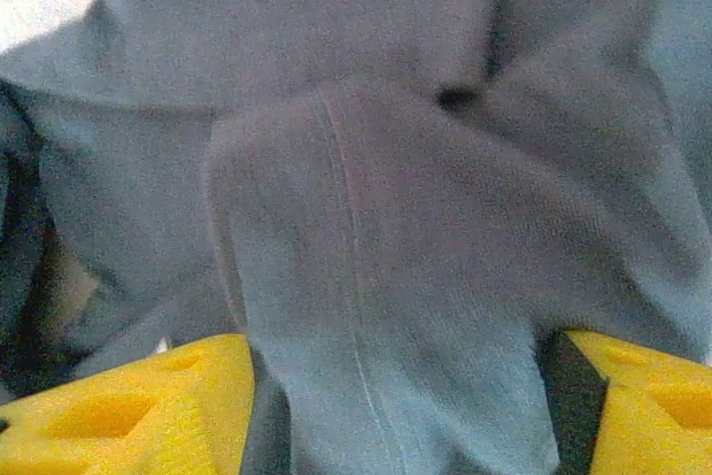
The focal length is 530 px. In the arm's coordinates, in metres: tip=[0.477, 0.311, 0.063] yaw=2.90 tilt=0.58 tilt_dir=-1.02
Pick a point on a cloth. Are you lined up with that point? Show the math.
Cloth: at (455, 24)
Going straight down, the gripper lands at: (399, 360)
Gap right in the picture: about -0.003 m
Gap up in the picture: about 0.065 m
Picture right, in the arm's axes = (cos(yaw), sin(yaw)) = (cos(2.90), sin(2.90)) = (-0.971, 0.239)
Picture up, in the arm's axes = (-sin(yaw), cos(yaw)) = (-0.239, -0.971)
Move = gap right * picture right + gap up * picture up = -0.003 * (-0.971, 0.239) + 0.065 * (-0.239, -0.971) = (-0.013, -0.064) m
Goal = tip + move = (0.477, 0.311) + (-0.013, -0.064) = (0.464, 0.247) m
Length of the move = sqrt((-0.013)^2 + (-0.064)^2) = 0.065 m
Lined up (within 0.02 m)? 0.065 >= 0.02, so no
